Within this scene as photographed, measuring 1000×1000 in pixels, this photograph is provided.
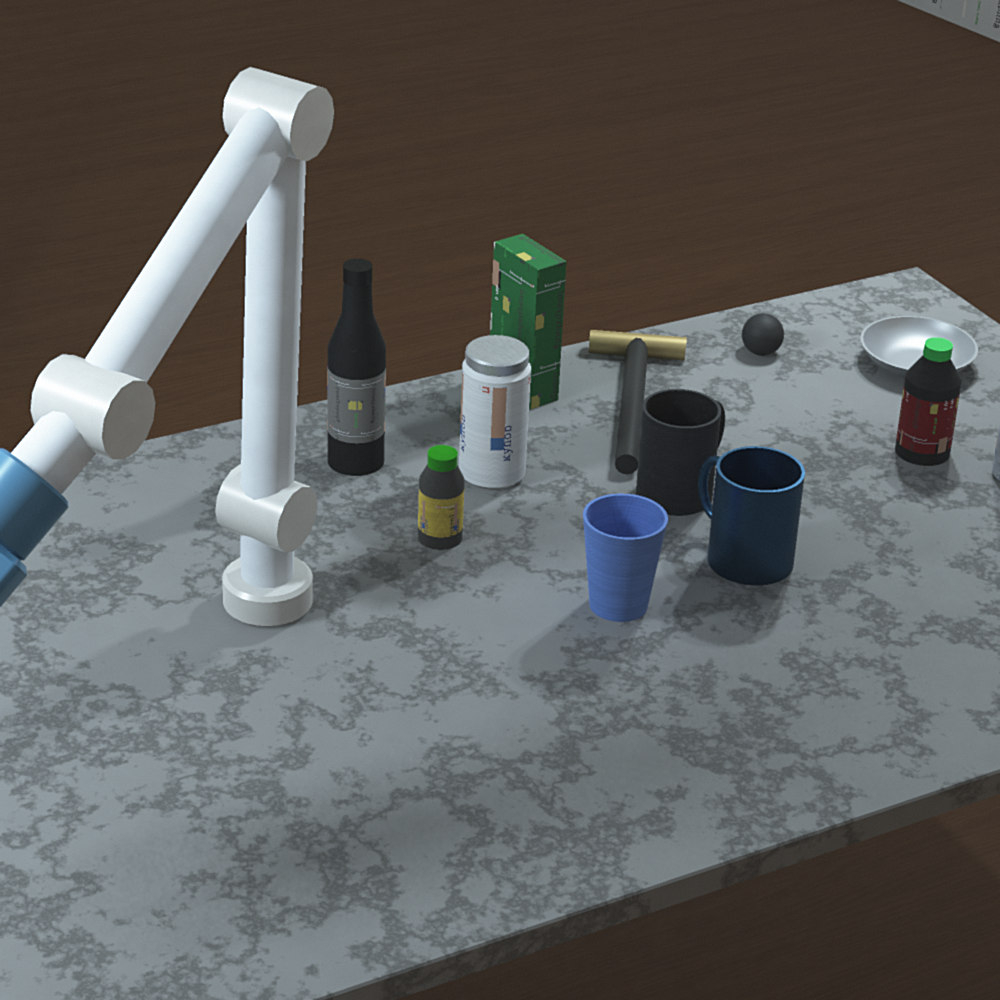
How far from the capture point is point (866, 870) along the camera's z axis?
3.10 meters

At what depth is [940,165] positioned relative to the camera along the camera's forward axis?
16.210ft

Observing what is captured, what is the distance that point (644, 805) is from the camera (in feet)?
7.03

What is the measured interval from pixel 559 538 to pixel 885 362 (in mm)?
507

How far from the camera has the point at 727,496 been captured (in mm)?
2403

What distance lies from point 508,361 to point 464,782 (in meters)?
0.52

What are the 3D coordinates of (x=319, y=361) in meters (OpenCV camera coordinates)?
(-0.304, -0.233, 4.159)

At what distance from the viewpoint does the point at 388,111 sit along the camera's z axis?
199.29 inches

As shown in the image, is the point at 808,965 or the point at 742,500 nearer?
the point at 742,500

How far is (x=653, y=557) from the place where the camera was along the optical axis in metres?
2.34

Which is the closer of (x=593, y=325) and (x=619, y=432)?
(x=619, y=432)

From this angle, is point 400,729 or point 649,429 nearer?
point 400,729

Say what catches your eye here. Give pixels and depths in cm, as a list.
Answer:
- jar [494, 412]: 251.7 cm
- cup [622, 553]: 232.4 cm

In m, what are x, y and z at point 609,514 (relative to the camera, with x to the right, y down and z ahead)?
(0.106, 0.014, 2.385)

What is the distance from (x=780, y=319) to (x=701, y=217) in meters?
1.80

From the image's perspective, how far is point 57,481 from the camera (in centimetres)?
190.6

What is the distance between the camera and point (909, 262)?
456.5 cm

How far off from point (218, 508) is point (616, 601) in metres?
0.39
